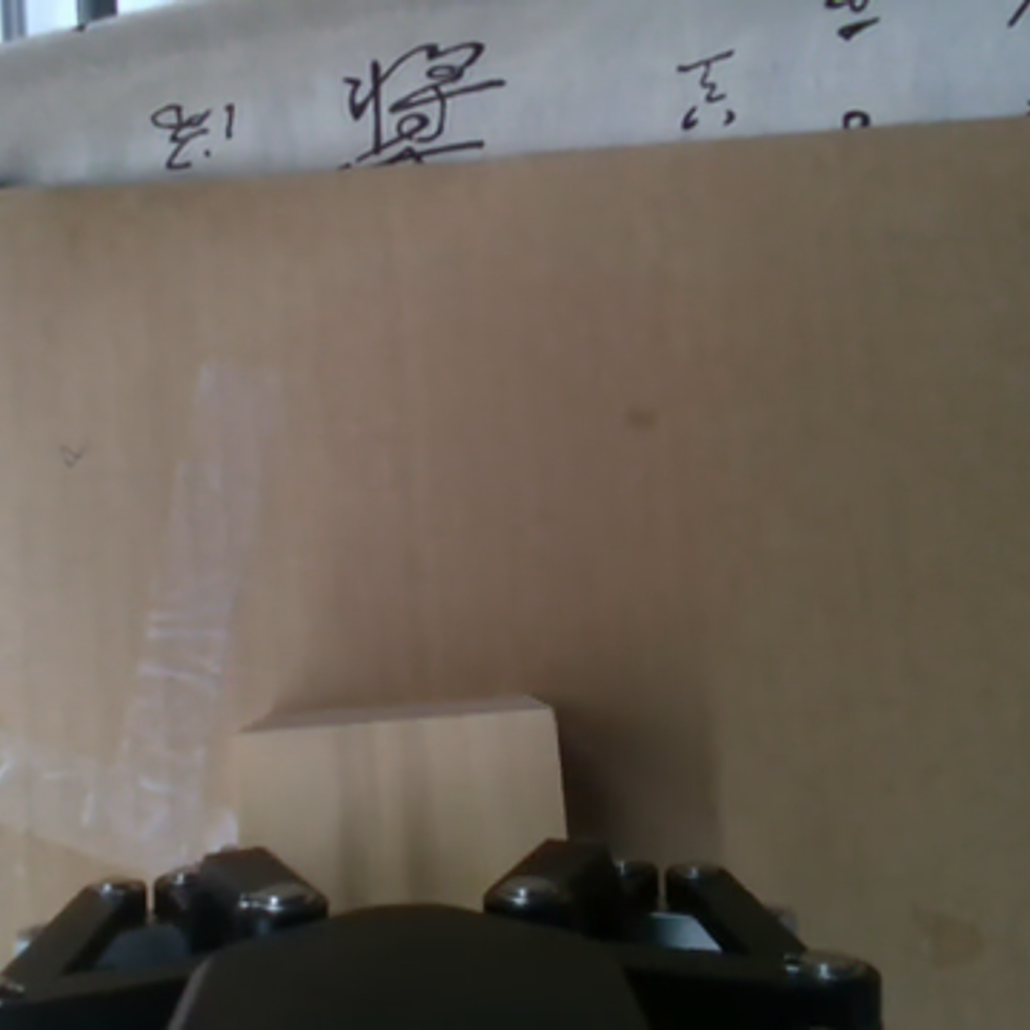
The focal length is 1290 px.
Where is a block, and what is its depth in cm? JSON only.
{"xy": [399, 799], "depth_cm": 19.7}
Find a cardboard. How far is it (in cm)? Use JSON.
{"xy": [785, 447], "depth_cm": 29.3}
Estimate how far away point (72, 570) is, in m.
0.29
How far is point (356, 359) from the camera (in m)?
0.29
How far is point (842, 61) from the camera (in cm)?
30.8
